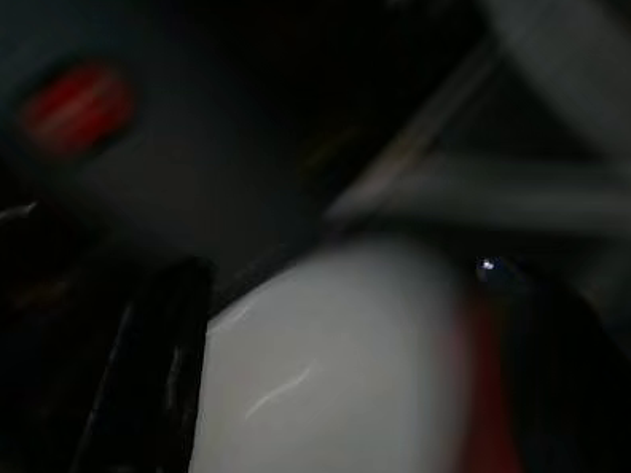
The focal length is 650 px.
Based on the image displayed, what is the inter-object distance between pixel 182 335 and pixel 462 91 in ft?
1.375

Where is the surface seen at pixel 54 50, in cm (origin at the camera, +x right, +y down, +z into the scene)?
(-12.8, -9.1, 31.0)

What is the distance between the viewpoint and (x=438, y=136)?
0.464 m

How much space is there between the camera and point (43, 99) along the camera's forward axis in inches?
12.51

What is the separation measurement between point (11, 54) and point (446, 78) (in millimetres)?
291

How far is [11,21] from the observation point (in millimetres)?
303

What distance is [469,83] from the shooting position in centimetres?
46.6

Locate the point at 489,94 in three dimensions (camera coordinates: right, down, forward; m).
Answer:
(0.125, -0.102, 0.465)

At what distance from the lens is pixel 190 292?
9.2 cm

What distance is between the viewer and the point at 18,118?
12.60 inches

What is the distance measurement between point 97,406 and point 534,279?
0.062m

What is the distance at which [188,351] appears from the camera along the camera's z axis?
8.2cm

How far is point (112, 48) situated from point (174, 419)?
28.2 cm

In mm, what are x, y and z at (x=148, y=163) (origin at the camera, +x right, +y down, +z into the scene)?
(-89, -39, 345)

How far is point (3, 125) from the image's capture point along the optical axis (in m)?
0.321

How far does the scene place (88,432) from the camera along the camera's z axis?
0.231 feet
